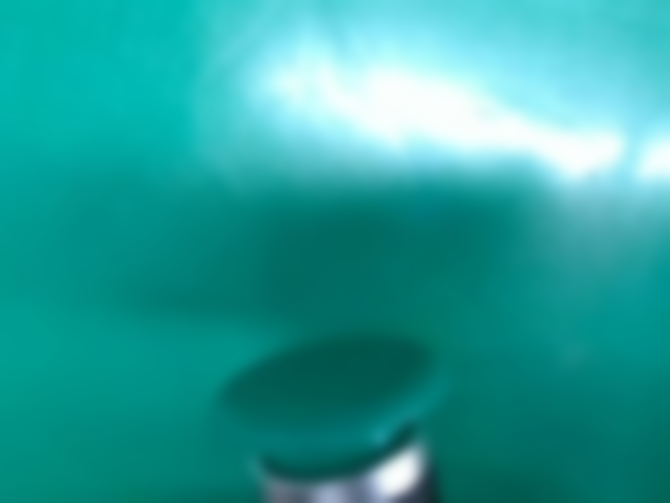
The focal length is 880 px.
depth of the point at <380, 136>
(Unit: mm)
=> ~184 millimetres
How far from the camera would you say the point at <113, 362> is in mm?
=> ~195 millimetres
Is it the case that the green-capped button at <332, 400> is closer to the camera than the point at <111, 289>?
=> yes
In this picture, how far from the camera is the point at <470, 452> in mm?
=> ~187 millimetres
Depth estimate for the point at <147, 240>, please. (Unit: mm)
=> ~192 millimetres
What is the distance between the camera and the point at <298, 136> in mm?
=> ~186 millimetres
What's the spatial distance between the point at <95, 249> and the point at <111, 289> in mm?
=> ~9 millimetres
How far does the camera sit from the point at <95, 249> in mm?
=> ~193 millimetres
